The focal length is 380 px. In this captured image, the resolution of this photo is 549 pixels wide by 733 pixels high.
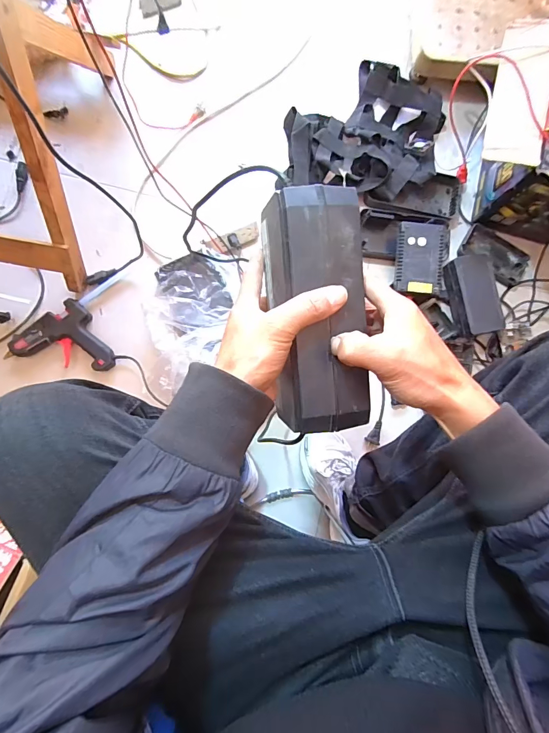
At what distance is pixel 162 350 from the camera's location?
741mm

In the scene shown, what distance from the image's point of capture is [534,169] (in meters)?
0.690

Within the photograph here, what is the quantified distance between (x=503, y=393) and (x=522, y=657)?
24.4cm

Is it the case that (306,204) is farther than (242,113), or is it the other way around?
(242,113)

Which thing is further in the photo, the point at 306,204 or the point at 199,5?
the point at 199,5

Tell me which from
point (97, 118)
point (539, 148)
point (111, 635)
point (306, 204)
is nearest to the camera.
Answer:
point (111, 635)

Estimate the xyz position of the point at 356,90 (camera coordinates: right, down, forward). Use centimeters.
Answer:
(18.6, -63.0, 86.9)

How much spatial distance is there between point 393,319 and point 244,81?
2.720 ft

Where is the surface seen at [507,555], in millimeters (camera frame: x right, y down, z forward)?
(180, 146, 295)

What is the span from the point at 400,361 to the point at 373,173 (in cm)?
70.3

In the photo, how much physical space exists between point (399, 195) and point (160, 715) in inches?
38.10

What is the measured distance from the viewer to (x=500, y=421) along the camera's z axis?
0.948 ft

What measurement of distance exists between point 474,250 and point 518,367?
22.10 inches

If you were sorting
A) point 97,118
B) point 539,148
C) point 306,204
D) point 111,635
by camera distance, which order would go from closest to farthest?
point 111,635 → point 306,204 → point 539,148 → point 97,118

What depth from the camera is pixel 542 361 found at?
0.408 m

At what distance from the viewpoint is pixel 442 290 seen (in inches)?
33.32

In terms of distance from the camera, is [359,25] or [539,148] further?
[359,25]

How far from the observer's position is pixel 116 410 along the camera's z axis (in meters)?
0.351

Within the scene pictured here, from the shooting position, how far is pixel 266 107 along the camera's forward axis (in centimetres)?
85.8

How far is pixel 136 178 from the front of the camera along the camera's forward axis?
81.7 centimetres

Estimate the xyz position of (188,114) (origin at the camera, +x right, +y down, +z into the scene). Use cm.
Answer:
(-18.7, -54.8, 82.9)

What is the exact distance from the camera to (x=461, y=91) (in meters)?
0.891

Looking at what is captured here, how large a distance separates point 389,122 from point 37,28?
68.8 cm
